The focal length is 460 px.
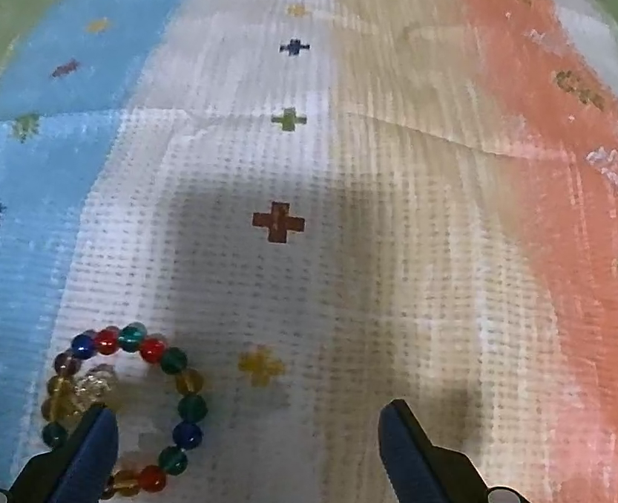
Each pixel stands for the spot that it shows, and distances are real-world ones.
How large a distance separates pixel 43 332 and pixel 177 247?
0.063 m

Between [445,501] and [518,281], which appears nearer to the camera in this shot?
[445,501]

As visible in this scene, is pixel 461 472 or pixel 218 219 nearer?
pixel 461 472

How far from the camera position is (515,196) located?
0.645ft

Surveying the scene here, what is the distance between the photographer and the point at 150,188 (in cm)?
18.7

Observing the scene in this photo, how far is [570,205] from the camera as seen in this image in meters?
0.199

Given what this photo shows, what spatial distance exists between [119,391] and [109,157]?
0.111 metres

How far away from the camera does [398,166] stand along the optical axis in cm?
19.8

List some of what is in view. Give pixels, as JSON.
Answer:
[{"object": "bracelet", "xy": [127, 408]}]

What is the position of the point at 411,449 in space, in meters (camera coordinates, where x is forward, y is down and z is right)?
(0.093, 0.043, 0.024)

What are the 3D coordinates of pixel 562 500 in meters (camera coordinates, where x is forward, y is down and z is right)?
(0.134, 0.089, 0.099)

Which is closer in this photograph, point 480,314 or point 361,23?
point 480,314

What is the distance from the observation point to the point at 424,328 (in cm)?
16.2

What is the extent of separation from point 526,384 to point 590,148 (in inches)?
6.01

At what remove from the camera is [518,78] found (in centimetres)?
25.0

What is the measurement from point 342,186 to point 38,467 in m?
0.153

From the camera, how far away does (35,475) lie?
0.071m

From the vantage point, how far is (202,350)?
153 mm
